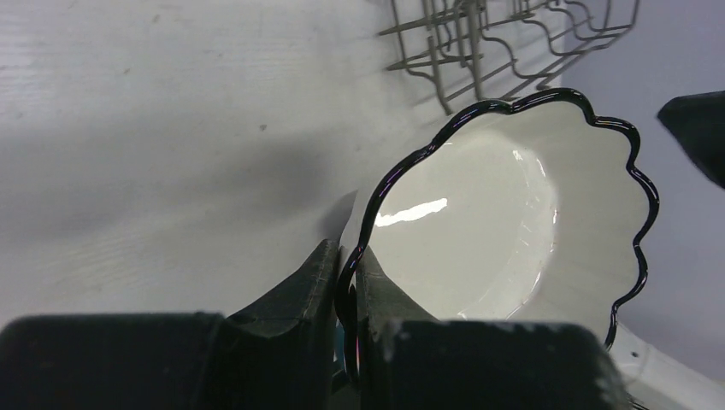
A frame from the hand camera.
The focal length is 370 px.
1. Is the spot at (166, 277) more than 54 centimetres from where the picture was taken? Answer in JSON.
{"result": false}
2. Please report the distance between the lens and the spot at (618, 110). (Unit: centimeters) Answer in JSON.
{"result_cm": 61.8}
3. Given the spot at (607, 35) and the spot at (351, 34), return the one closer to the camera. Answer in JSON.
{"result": "spot at (351, 34)"}
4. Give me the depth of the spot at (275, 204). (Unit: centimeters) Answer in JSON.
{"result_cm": 27.6}
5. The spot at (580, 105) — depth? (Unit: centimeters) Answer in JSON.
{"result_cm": 16.0}
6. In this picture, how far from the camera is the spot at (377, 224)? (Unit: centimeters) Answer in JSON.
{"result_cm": 16.7}
